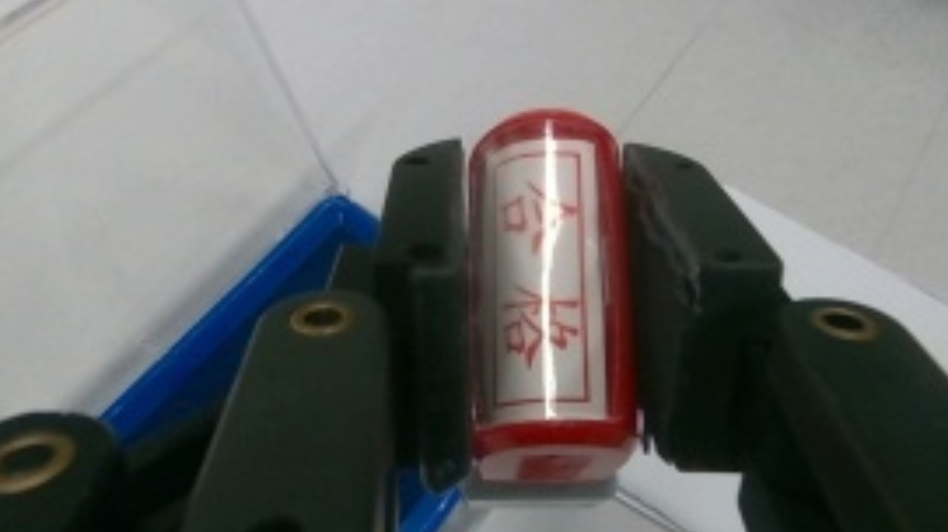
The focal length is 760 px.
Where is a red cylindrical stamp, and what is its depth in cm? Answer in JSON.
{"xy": [547, 271], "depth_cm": 10.0}
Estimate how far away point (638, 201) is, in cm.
10.4
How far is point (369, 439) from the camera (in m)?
0.06
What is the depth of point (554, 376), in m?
0.10
